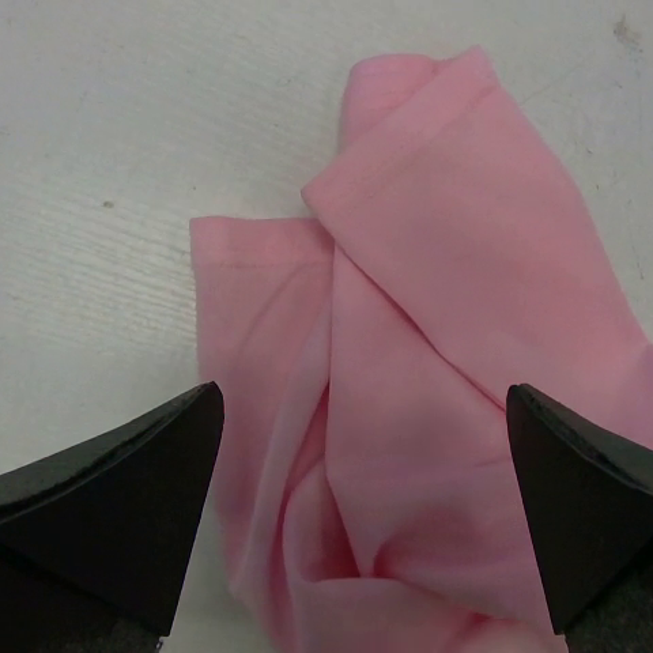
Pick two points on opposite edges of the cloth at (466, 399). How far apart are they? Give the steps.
True span ≈ 20.5 cm
Opposite edges: (249, 606), (608, 264)
Span in pixels = √((608 - 249)² + (606 - 264)²) = 496 px
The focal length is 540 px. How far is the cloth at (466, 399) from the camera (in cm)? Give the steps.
Depth = focal length × true span / span in pixels = 540 × 20.5 / 496 = 22.3 cm
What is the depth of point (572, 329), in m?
0.24
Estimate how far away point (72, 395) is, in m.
0.19
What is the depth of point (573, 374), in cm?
23.3
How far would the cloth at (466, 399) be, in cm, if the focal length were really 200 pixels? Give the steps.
Depth = focal length × true span / span in pixels = 200 × 20.5 / 496 = 8.3 cm
